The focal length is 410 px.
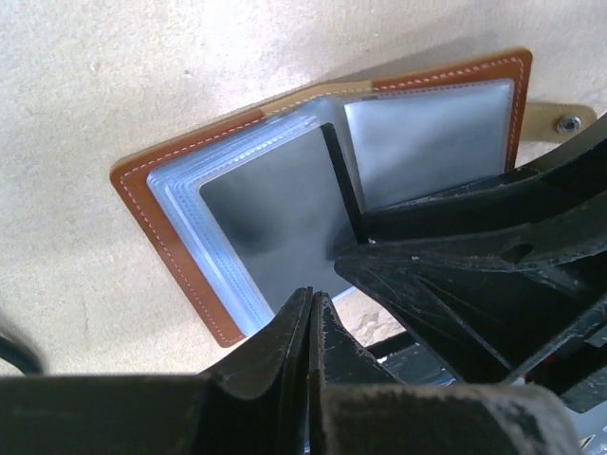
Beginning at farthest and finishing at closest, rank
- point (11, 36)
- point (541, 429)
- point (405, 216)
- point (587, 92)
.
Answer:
1. point (587, 92)
2. point (405, 216)
3. point (11, 36)
4. point (541, 429)

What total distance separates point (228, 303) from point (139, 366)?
0.201ft

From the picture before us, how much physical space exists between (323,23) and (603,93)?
16.8cm

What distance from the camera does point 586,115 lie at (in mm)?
208

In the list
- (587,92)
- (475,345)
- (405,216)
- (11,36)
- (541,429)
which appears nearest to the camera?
(541,429)

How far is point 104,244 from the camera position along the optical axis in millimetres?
161

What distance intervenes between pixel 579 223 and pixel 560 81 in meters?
0.125

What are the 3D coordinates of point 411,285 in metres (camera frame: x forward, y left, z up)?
(0.157, -0.042, -0.023)

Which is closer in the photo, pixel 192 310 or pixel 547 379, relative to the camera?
pixel 547 379

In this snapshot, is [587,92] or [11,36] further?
[587,92]

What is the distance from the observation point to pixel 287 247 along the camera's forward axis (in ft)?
0.568

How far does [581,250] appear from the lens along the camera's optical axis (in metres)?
0.100

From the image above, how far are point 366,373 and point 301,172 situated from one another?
3.73 inches

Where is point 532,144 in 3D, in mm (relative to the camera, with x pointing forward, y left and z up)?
(210, -123, 45)

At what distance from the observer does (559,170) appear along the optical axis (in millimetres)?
137

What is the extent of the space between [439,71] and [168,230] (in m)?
0.120

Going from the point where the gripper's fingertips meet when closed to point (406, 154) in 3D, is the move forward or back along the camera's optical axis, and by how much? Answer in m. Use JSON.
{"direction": "forward", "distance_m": 0.019}

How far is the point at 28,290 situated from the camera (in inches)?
6.35

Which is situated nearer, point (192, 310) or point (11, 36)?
point (11, 36)

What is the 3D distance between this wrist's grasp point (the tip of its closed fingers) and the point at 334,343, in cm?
5.6

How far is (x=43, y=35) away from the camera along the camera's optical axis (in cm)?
12.0

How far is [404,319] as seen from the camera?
165 millimetres

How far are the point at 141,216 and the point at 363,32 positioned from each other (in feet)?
0.348

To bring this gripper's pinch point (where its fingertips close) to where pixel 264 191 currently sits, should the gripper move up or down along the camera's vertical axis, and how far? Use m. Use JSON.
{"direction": "up", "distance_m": 0.039}

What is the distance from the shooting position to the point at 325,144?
0.507ft

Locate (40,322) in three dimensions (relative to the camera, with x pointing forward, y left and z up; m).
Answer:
(0.171, 0.106, -0.038)

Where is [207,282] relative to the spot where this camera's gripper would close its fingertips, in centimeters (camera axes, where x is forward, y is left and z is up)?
(2.5, 4.3, 0.2)
